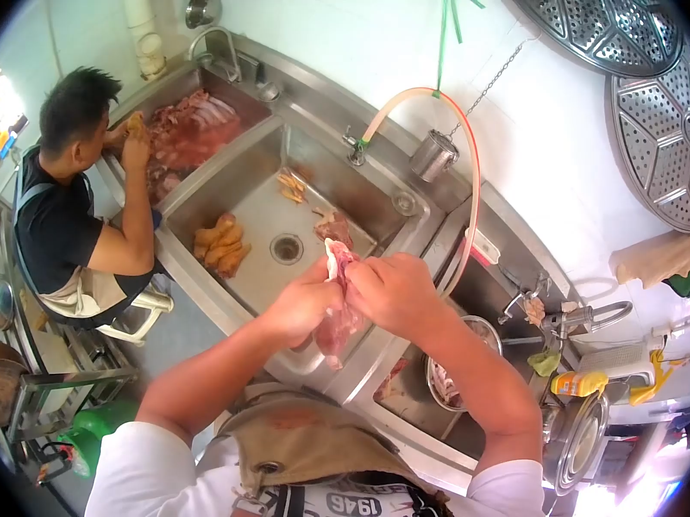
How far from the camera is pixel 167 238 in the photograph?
1.826ft

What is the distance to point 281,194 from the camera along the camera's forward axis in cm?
96.5

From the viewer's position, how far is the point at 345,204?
96.6cm

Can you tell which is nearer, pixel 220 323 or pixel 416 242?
pixel 220 323

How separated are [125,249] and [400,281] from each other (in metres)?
0.623

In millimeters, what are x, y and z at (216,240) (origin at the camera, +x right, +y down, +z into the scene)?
(-411, -57, 781)

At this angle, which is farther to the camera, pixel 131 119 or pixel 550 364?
pixel 550 364

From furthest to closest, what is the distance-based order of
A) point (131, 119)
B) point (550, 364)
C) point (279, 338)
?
point (550, 364)
point (131, 119)
point (279, 338)

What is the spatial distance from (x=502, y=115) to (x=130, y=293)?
1040 mm

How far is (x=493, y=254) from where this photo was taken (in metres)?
0.735

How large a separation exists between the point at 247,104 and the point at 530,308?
4.829 ft

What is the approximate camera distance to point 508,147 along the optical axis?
50.9 cm

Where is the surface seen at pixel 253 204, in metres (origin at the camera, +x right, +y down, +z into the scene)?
(-0.353, -0.206, 0.968)

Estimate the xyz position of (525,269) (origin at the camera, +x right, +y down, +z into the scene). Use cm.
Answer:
(61.8, 4.2, 75.9)

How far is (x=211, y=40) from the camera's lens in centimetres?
78.0

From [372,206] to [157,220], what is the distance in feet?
2.264

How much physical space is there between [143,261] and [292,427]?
20.41 inches

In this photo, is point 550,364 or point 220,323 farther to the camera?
point 550,364

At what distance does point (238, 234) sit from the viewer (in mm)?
874

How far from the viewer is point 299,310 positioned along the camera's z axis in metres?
0.259

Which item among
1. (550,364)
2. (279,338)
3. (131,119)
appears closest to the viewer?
(279,338)

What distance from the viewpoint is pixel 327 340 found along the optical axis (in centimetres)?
31.6

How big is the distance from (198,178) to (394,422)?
2.640 ft
